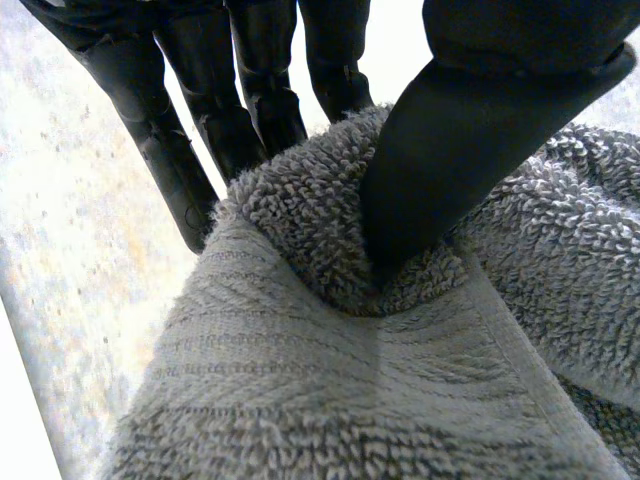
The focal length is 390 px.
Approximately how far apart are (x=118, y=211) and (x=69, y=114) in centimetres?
21.0

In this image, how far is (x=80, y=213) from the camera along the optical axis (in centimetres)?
68.4

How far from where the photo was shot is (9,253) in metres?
0.662

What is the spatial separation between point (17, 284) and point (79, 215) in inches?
5.90

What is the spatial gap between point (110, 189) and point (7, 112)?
0.238 m

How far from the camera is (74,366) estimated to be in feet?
2.096

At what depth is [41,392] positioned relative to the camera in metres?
0.627

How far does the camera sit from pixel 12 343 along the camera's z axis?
2.077 ft

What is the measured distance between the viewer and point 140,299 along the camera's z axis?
66.6 cm

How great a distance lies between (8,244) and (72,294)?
0.142 meters

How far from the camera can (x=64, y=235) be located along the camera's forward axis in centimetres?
67.4

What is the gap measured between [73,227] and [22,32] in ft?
1.298

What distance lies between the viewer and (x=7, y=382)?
58.8cm

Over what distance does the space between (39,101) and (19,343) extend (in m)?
0.432

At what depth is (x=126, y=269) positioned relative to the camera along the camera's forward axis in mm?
673

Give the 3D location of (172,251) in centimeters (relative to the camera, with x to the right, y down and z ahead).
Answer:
(-25.9, 1.4, 68.5)

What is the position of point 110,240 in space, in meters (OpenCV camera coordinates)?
(-0.366, -0.005, 0.679)

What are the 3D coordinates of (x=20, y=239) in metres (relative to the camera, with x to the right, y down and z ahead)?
(-0.516, -0.007, 0.668)
